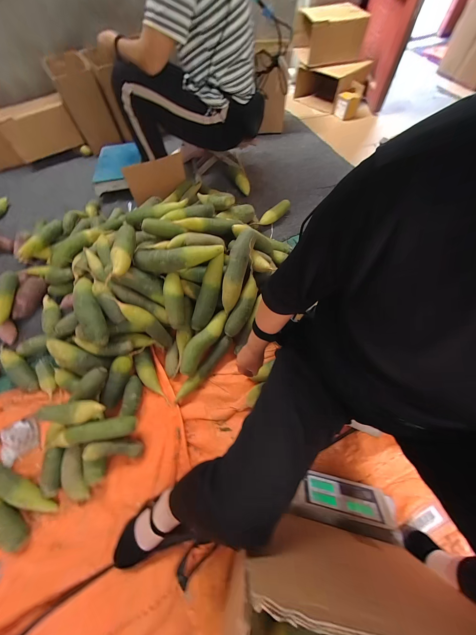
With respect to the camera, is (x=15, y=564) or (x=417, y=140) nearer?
(x=417, y=140)

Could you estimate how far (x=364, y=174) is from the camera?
215 mm

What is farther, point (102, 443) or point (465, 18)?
point (465, 18)

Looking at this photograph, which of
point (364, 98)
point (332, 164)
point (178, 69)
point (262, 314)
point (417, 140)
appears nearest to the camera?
point (417, 140)

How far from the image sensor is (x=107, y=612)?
52.6cm

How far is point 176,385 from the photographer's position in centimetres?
77.3

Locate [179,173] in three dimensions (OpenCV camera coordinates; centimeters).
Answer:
(-28.5, -70.2, 112.4)

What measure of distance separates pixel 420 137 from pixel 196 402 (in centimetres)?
75.1

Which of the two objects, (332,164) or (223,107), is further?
(332,164)

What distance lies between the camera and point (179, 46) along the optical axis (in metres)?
0.783

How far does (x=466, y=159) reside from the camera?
18.5 cm

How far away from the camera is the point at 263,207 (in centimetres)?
128.0

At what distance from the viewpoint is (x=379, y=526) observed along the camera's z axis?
518 mm

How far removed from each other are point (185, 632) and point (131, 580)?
16.1 cm

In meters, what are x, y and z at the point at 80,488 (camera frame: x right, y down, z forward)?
(-0.415, 0.450, 0.609)

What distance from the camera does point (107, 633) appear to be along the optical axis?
51.2cm

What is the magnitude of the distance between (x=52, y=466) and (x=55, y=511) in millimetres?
114

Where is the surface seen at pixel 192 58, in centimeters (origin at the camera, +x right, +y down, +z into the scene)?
(-16.3, -91.6, 81.8)

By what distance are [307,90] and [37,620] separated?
2619 millimetres

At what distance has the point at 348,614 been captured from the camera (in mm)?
225

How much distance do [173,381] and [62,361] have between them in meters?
0.350

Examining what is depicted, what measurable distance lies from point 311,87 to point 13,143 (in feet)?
6.175

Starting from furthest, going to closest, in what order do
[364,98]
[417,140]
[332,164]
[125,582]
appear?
[364,98], [332,164], [125,582], [417,140]
